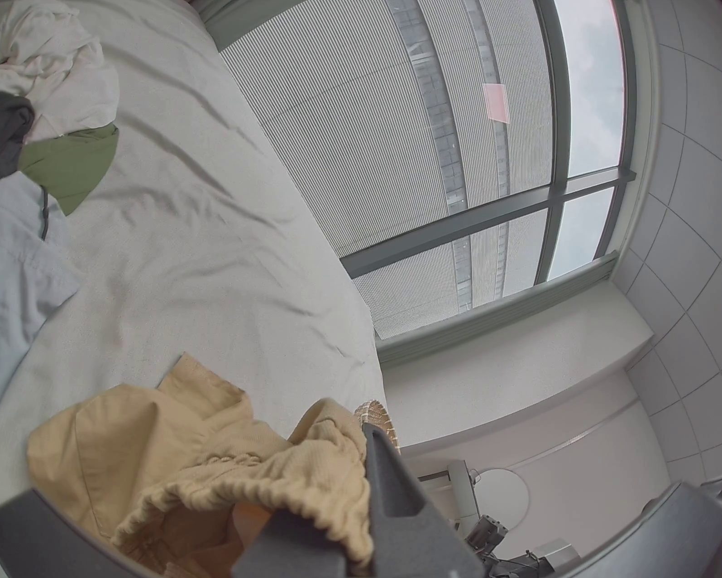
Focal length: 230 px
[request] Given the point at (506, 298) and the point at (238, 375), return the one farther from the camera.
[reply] The point at (506, 298) is further away.
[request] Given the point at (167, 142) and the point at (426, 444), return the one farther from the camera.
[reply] The point at (426, 444) is further away.
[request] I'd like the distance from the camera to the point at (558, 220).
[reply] Roughly 1.52 m from the viewpoint.
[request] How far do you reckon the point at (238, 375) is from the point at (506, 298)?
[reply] About 2.12 m, straight-line.
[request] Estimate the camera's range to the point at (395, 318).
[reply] Estimated at 1.92 m.
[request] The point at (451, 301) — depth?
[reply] It's about 1.90 m away.
